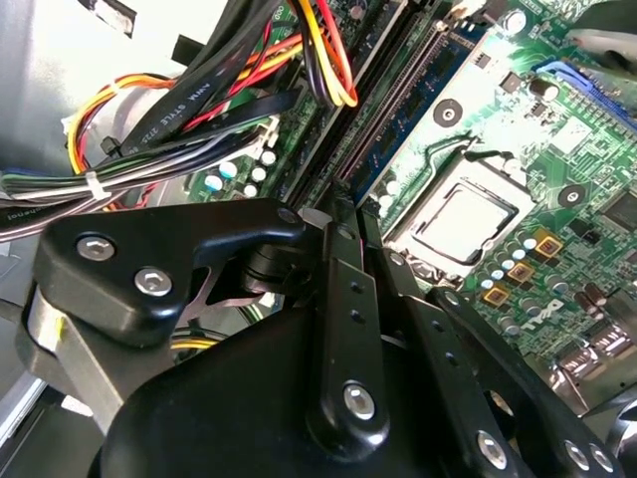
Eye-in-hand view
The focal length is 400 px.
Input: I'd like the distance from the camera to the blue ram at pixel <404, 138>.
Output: 16 centimeters
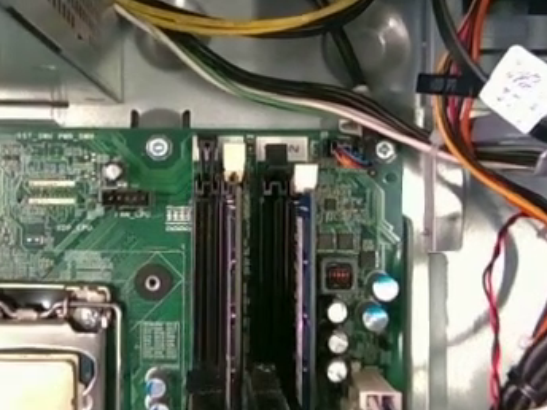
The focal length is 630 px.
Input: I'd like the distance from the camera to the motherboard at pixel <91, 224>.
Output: 20 centimeters
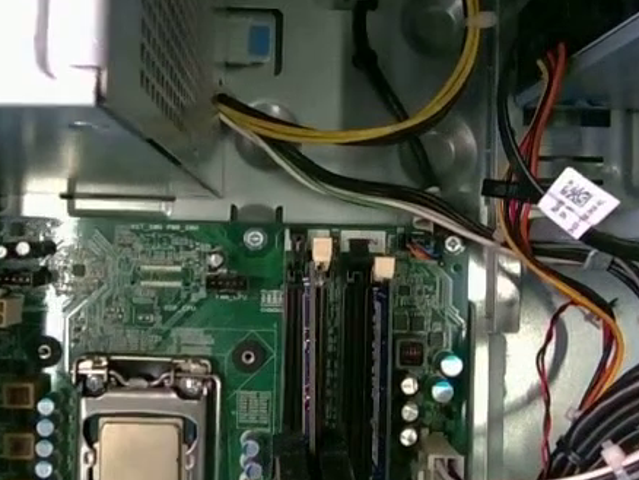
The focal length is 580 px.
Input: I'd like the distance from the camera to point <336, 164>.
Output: 22 centimeters
